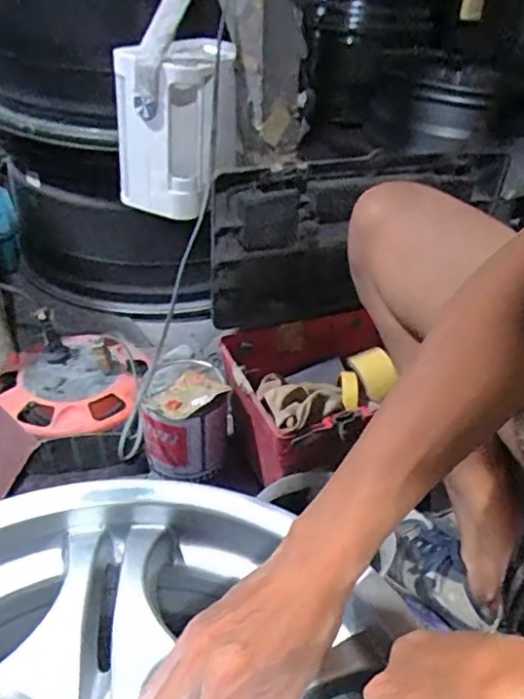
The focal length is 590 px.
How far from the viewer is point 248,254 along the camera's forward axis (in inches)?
28.78

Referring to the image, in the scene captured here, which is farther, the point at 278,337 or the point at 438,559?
the point at 278,337

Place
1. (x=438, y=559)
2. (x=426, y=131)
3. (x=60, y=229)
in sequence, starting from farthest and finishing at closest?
(x=426, y=131)
(x=60, y=229)
(x=438, y=559)

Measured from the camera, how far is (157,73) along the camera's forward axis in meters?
0.611

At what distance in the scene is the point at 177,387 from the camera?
706 mm

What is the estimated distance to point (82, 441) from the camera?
2.349ft

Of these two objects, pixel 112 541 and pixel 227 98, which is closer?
pixel 112 541

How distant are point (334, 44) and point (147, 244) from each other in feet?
1.630

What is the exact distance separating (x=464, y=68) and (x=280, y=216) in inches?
30.59

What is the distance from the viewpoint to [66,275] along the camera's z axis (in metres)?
1.031

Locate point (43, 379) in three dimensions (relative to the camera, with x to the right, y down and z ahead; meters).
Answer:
(-0.269, 0.040, 0.756)

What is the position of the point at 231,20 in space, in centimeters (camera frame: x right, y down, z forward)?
(-3.0, -34.1, 65.9)

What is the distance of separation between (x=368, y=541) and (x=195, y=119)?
1.646 ft

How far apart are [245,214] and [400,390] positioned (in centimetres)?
37.5

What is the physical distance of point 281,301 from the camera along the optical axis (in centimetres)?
77.9

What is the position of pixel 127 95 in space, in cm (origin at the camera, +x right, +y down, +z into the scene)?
(-13.3, -25.1, 63.0)

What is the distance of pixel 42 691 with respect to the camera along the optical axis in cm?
38.5

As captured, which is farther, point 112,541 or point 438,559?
point 438,559

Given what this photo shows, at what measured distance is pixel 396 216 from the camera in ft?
1.741

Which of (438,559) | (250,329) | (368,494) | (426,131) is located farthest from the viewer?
(426,131)

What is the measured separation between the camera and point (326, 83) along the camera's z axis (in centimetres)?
115.8

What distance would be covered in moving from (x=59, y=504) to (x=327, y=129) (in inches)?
38.21

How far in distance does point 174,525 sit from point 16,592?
131mm
